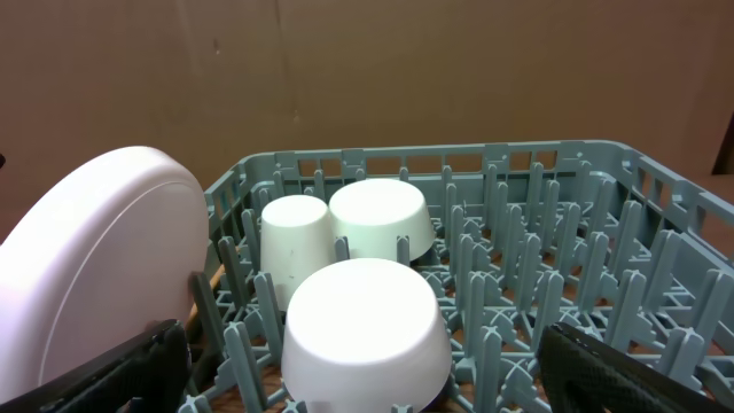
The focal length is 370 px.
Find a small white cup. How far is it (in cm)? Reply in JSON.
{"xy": [365, 363], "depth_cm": 20.0}
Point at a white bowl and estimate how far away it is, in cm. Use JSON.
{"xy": [379, 208], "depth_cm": 35.9}
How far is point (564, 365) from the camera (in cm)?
8.4
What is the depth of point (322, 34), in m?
0.526
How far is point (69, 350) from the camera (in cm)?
16.1
